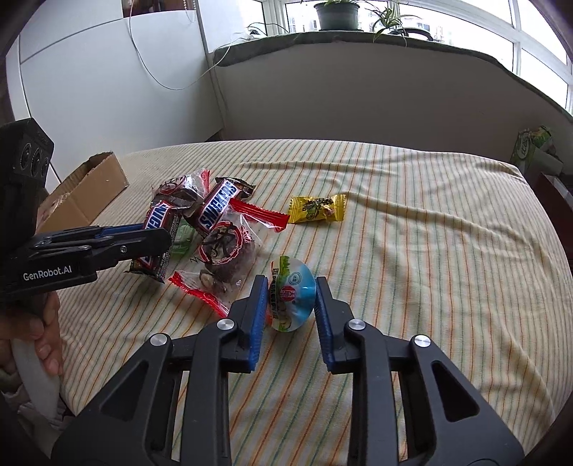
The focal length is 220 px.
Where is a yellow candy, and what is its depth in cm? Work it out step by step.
Location: (317, 210)
Edge pixels: (287, 209), (345, 207)
Size in pixels = √((345 - 287)² + (209 - 207)²) = 58 px
True size ≈ 4.9 cm
Depth = focal length · true size / size in pixels = 220 · 4.9 / 58 = 18.6 cm
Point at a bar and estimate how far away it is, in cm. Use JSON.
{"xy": [159, 215], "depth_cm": 15.4}
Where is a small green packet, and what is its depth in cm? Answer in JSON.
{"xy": [182, 240], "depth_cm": 18.0}
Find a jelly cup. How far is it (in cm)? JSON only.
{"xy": [292, 292], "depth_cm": 10.8}
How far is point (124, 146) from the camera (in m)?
0.422
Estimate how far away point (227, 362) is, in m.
0.064
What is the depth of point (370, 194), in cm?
19.5
